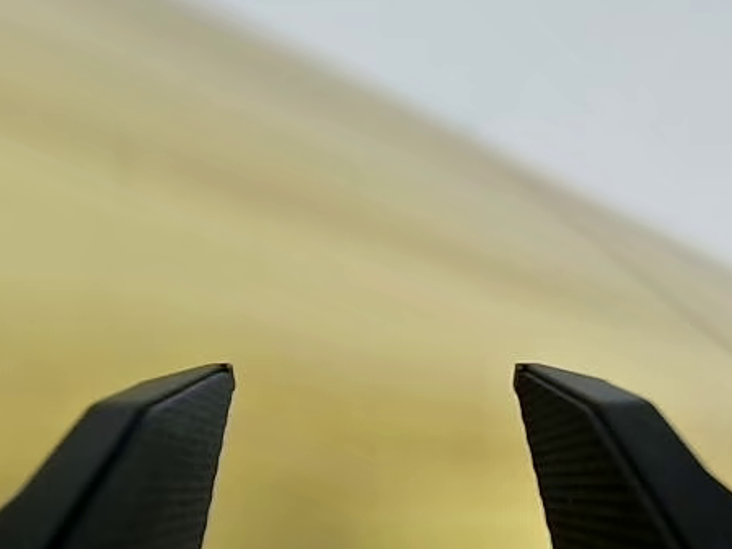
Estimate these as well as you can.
viewer distance to the spot at pixel (158, 406) (m) = 0.071
depth to the spot at pixel (121, 461) (m) = 0.061
nearest to cam (the spot at pixel (191, 530)|the spot at pixel (38, 473)) = spot at pixel (38, 473)
measured depth of the spot at pixel (207, 476) (m) = 0.091
